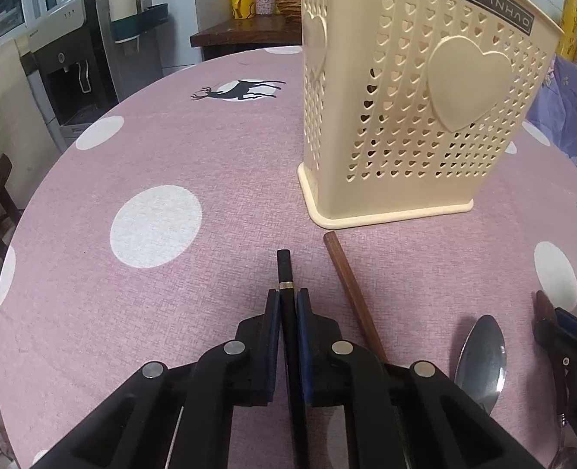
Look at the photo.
depth at point (169, 217): 16.3 centimeters
distant one of point (274, 311), point (361, 261): Point (361, 261)
point (306, 339) range from camera: 8.3 centimeters
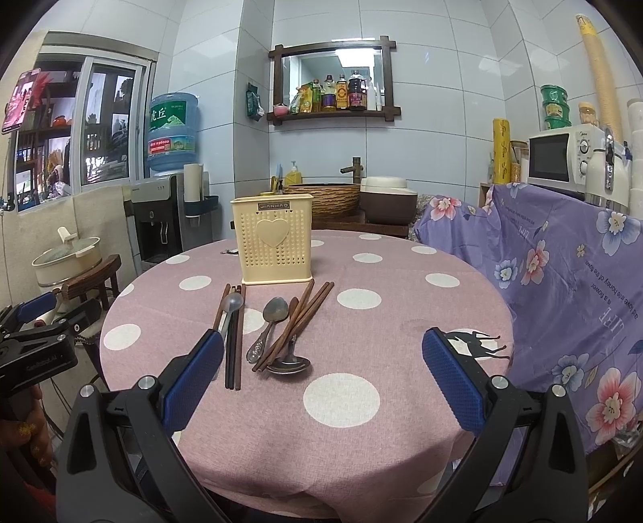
depth at point (334, 135): 130.2 centimeters
point (311, 166) range from camera: 139.3 centimeters
